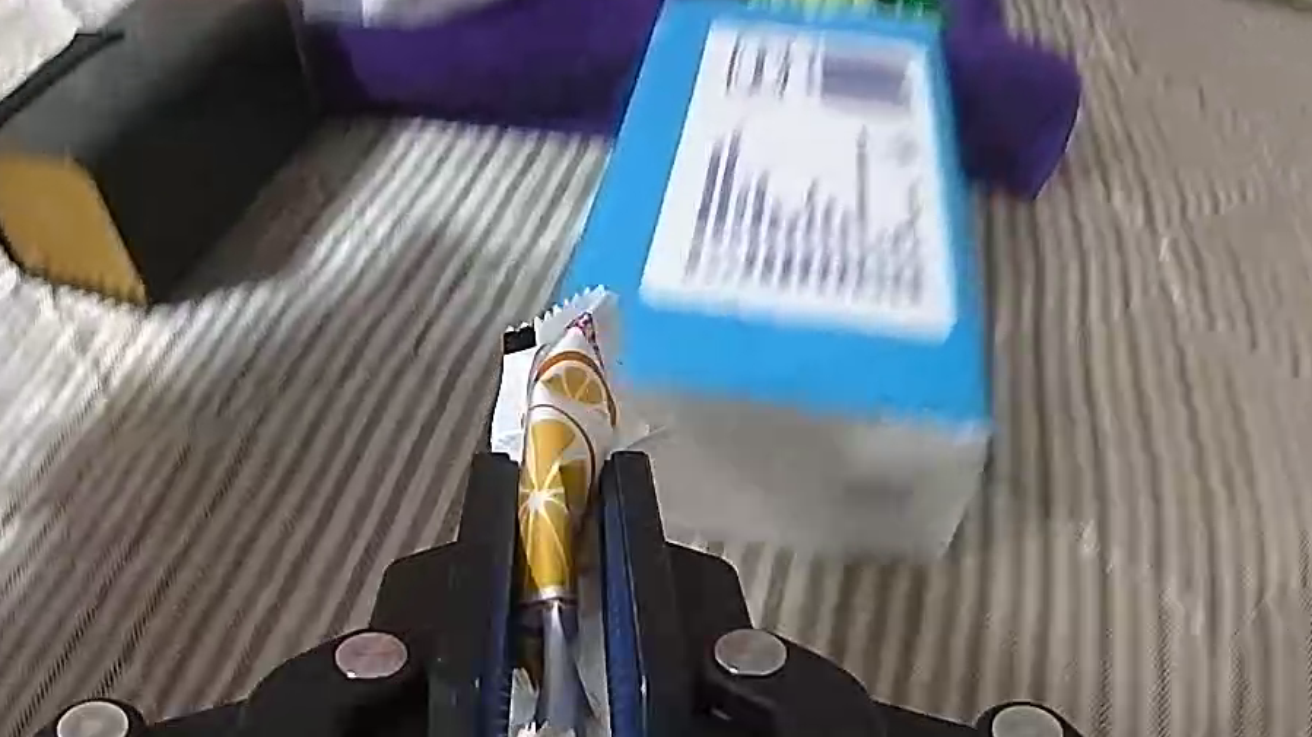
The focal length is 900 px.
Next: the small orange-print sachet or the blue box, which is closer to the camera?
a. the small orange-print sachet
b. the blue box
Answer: a. the small orange-print sachet
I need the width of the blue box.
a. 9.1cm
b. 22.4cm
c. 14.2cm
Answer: a. 9.1cm
